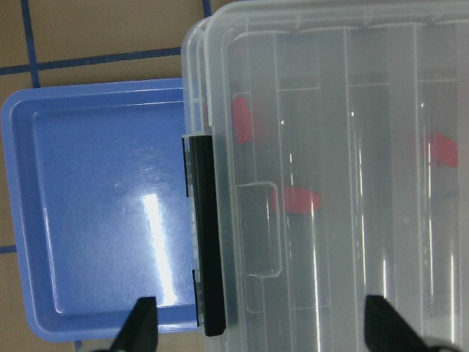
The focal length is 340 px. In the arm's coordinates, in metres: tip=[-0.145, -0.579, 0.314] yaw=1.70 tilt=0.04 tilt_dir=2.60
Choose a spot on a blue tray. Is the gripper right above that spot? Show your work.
Blue tray: at (93, 154)
Spot straight below the gripper: (239, 202)
Gap right in the picture ≈ -0.198 m
Gap up in the picture ≈ 0.068 m
Picture right, in the arm's axes = (cos(yaw), sin(yaw)) = (cos(1.70), sin(1.70)) = (-0.129, 0.992)
Picture up, in the arm's axes = (-sin(yaw), cos(yaw)) = (-0.992, -0.129)
Move = gap right × picture right + gap up × picture up = -0.198 × (-0.129, 0.992) + 0.068 × (-0.992, -0.129) = (-0.042, -0.205) m
New position = tip + move = (-0.145, -0.579) + (-0.042, -0.205) = (-0.187, -0.784) m
Length of the move = √((-0.042)² + (-0.205)²) = 0.209 m
Lined up (within 0.02 m)? 0.209 ≥ 0.02, so no
